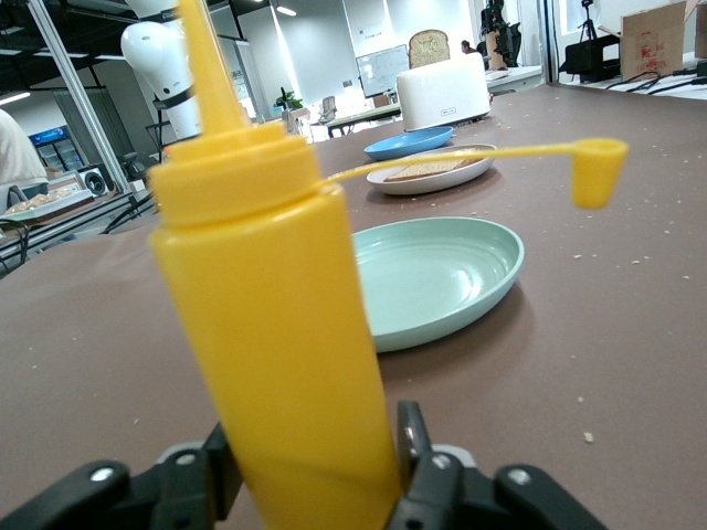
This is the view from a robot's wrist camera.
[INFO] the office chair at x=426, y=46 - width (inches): 4.0
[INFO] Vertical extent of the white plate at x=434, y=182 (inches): 0.9
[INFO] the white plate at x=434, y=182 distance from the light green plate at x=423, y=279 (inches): 10.3
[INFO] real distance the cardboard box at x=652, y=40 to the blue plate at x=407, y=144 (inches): 27.2
